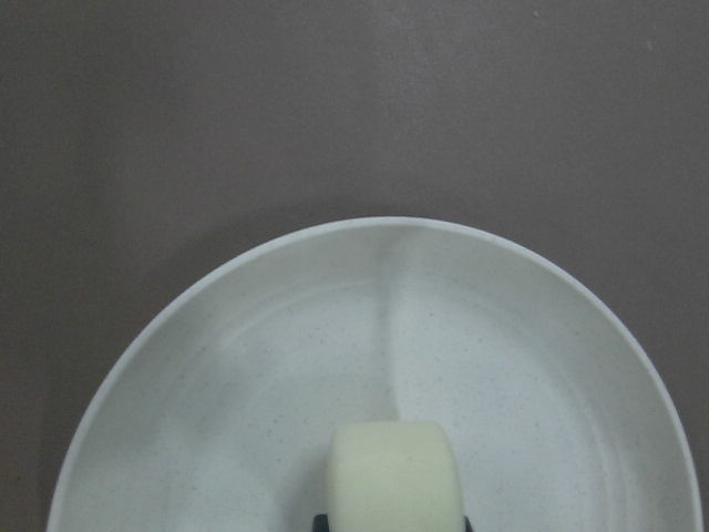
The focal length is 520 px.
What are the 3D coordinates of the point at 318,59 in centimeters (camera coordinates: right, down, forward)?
(-1.4, -7.9, 19.5)

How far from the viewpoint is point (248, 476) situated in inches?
6.75

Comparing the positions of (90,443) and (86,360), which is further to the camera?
(86,360)

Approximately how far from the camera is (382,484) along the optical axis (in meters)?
0.126

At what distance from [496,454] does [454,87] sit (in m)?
0.140

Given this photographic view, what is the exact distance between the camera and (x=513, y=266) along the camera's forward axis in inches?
6.86

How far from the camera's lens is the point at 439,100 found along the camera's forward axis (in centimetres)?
20.1

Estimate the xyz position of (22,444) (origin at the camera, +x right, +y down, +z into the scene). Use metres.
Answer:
(-0.106, 0.056, 0.164)

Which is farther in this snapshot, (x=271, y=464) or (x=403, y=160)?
(x=403, y=160)

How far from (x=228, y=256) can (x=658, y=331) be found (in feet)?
0.555

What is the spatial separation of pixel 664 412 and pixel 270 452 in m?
0.133

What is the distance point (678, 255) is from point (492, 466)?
0.115 metres

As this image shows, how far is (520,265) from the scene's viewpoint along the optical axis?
17.3 cm

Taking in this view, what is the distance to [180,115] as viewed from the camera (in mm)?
184

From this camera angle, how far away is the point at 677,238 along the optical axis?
21.1 centimetres

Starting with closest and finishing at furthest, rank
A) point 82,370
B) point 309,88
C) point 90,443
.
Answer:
1. point 90,443
2. point 82,370
3. point 309,88

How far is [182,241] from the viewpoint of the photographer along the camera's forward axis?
7.05 inches

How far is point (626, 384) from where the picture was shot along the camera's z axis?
0.178 m

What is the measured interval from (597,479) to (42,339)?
0.198 meters

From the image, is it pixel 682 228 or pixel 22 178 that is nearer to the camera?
pixel 22 178

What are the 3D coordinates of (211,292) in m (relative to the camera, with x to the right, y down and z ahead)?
(-0.044, 0.007, 0.157)

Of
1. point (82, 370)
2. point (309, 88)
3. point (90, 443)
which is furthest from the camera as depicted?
point (309, 88)
